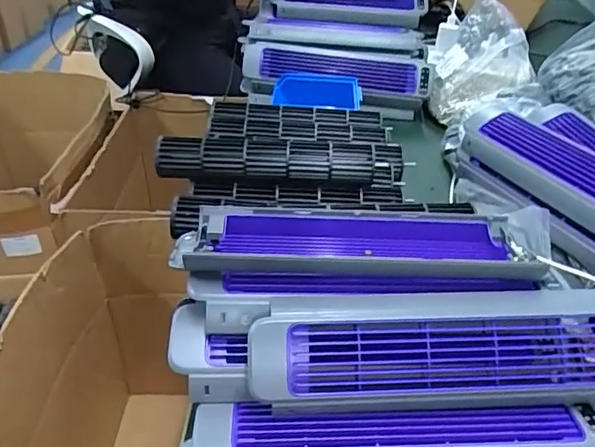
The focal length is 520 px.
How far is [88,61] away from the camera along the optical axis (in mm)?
1691

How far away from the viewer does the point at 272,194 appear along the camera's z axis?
1.784 ft

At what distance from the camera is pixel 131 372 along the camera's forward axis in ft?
3.67

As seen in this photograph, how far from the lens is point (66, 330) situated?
82.5 centimetres

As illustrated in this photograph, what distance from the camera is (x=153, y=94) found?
3.847 feet

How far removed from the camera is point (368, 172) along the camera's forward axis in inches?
21.76

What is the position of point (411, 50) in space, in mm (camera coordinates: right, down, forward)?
(186, -279, 837)

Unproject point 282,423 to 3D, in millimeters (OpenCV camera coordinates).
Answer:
(-11, 142, 370)

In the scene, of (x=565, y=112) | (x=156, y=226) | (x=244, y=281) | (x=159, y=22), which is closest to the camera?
(x=244, y=281)

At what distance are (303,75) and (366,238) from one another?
43.4cm

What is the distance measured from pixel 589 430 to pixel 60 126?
129.4 centimetres

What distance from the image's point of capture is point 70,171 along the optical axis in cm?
105.3

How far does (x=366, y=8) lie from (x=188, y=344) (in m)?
0.72

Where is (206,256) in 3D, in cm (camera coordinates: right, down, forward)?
(-6.6, 2.4, 38.1)

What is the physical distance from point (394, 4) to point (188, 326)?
2.440ft

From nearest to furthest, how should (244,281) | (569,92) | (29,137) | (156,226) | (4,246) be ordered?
(244,281), (569,92), (156,226), (4,246), (29,137)

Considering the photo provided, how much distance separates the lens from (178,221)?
0.51m

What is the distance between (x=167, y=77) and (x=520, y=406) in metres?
1.15

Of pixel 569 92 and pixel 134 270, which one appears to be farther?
pixel 134 270

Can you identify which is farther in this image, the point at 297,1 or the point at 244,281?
the point at 297,1

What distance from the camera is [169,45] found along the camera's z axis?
3.937ft

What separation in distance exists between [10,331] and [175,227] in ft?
1.27

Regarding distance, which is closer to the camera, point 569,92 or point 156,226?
point 569,92
